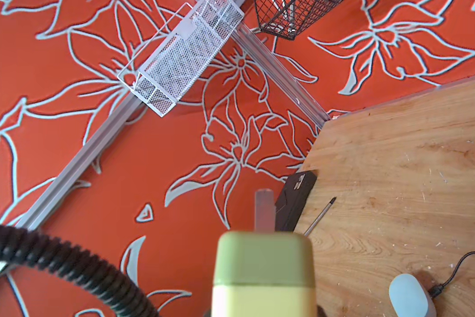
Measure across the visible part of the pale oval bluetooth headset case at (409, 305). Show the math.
Actual size ~ 4.2 cm
Endpoints: (397, 315), (427, 291)
Apparent size = sqrt((427 - 397)**2 + (315 - 291)**2) = 38 px
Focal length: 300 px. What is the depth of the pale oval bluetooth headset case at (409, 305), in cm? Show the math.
Depth = focal length * actual size / apparent size = 300 * 4.2 / 38 = 33.2 cm
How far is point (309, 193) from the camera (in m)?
0.711
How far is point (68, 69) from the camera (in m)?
0.621
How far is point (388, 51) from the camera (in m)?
0.624
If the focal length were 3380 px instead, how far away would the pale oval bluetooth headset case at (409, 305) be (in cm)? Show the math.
Depth = focal length * actual size / apparent size = 3380 * 4.2 / 38 = 373.6 cm
